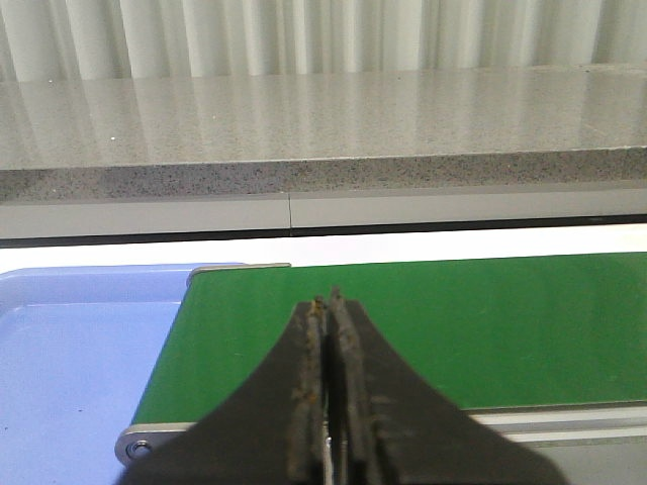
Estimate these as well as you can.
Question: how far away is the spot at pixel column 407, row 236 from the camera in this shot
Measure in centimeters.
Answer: 55 cm

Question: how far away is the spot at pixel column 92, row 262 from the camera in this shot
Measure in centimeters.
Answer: 51 cm

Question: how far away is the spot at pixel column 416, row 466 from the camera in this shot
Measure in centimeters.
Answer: 5 cm

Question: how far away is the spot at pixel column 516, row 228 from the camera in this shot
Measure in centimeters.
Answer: 56 cm

